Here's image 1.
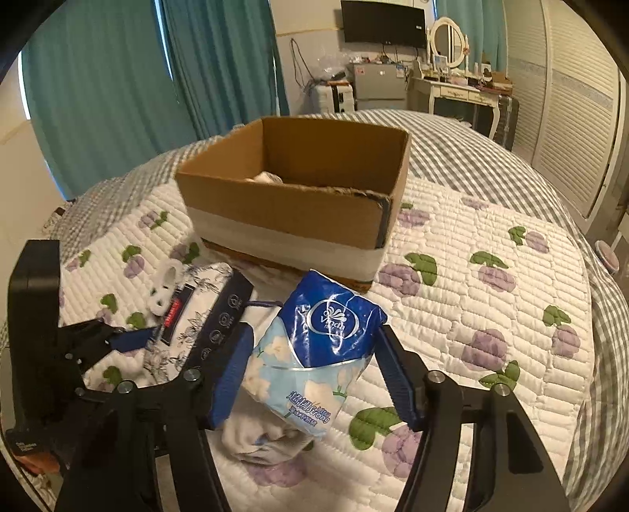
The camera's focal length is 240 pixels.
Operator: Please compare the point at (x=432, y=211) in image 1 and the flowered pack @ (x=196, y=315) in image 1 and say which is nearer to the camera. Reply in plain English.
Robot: The flowered pack @ (x=196, y=315) in image 1 is in front.
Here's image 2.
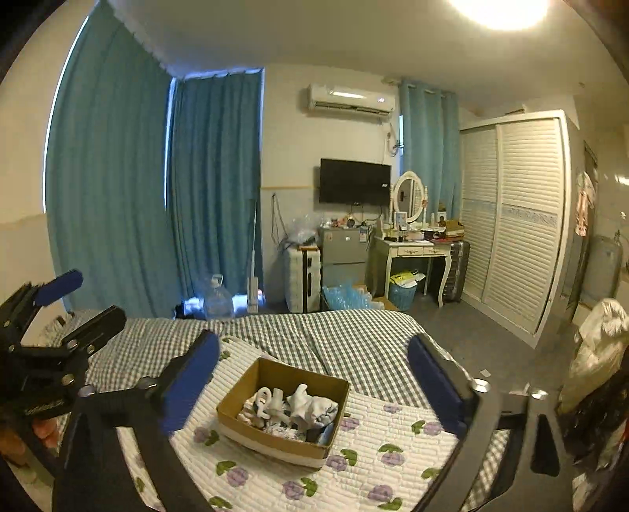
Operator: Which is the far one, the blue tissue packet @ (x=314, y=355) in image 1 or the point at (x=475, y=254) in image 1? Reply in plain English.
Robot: I'd go with the point at (x=475, y=254) in image 1.
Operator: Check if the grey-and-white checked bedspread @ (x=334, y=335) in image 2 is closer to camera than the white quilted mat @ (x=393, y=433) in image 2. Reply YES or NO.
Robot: NO
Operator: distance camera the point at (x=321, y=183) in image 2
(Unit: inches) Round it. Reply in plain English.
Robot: Around 86 inches.
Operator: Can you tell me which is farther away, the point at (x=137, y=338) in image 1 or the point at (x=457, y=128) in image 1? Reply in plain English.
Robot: The point at (x=457, y=128) in image 1 lies farther out.
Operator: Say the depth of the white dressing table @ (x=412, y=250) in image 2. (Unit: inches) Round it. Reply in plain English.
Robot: Approximately 83 inches.
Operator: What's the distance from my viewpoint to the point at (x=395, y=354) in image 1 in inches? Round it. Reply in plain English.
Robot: I'd estimate 3 inches.
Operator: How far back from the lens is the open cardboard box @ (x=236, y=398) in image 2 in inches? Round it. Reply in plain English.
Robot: Depth: 17 inches.
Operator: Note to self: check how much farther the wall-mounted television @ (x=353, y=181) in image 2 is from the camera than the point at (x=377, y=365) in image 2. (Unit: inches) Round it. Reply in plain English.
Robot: Roughly 63 inches farther from the camera.
